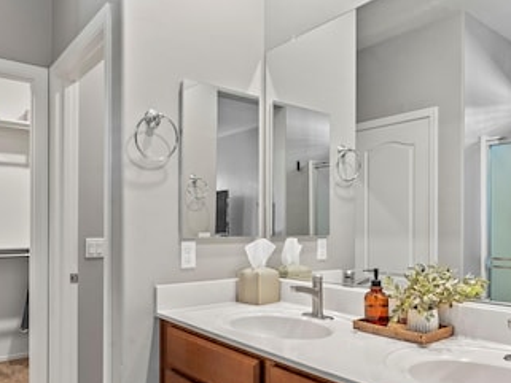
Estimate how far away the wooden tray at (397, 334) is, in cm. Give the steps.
Opposite edges: (352, 327), (452, 335)
True size ≈ 29.3 cm
Apparent size = √((452 - 352)² + (335 - 327)²) = 100 px
Focal length ≈ 460 px
Depth = focal length · true size / apparent size = 460 · 29.3 / 100 = 134.8 cm
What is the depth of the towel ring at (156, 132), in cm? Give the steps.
Opposite edges: (155, 109), (155, 164)
True size ≈ 21.3 cm
Apparent size = 164 - 109 = 55 px
Depth = focal length · true size / apparent size = 460 · 21.3 / 55 = 178.1 cm
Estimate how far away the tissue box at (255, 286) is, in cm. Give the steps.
Opposite edges: (235, 285), (280, 285)
True size ≈ 19.0 cm
Apparent size = 280 - 235 = 45 px
Depth = focal length · true size / apparent size = 460 · 19.0 / 45 = 194.2 cm
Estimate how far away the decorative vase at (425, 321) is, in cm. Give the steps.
Opposite edges: (406, 321), (439, 321)
True size ≈ 9.7 cm
Apparent size = 439 - 406 = 33 px
Depth = focal length · true size / apparent size = 460 · 9.7 / 33 = 135.2 cm
